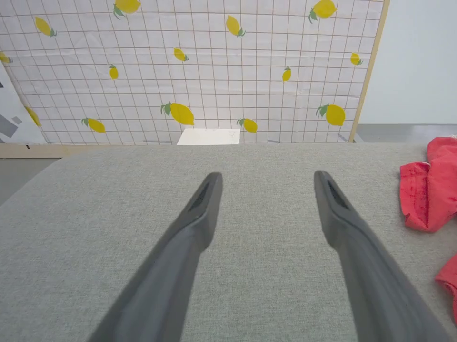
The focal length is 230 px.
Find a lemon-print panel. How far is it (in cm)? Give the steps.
Position in the image: (193, 71)
Opposite edges: (6, 72), (366, 72)
Apparent span = 366 - 6 = 360 px
True span: about 127.2 cm
Depth = focal length * true span / apparent span = 230 * 127.2 / 360 = 81.3 cm
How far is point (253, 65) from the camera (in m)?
0.80
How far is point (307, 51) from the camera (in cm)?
77.8
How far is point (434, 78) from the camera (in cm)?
104.0
